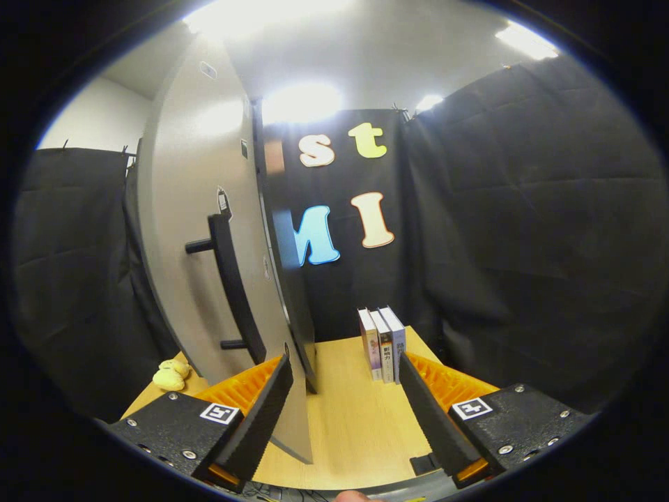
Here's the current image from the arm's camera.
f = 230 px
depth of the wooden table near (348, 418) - 44.5 cm
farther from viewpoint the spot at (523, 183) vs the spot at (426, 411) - the spot at (523, 183)
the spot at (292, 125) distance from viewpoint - 107.1 cm
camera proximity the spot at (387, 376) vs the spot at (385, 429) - the spot at (385, 429)
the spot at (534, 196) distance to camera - 48.8 cm
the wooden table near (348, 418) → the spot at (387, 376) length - 19.2 cm
